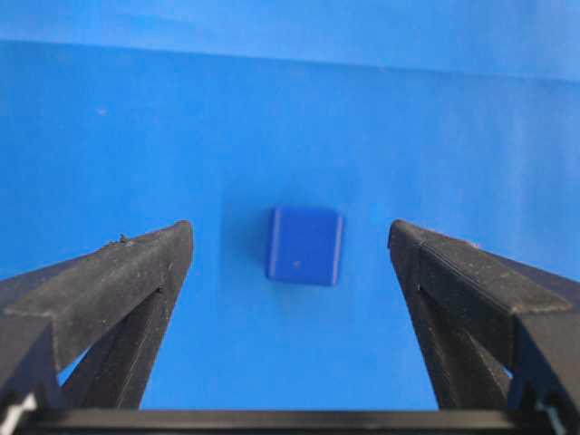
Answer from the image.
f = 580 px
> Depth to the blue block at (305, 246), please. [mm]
309 millimetres.
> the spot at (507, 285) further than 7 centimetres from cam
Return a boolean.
True
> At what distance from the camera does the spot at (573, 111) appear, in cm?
34.7 centimetres.
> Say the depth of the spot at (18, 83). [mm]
338 millimetres.
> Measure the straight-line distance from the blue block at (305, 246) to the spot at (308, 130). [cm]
7.6 centimetres.
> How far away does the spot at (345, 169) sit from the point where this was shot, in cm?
34.6 centimetres.
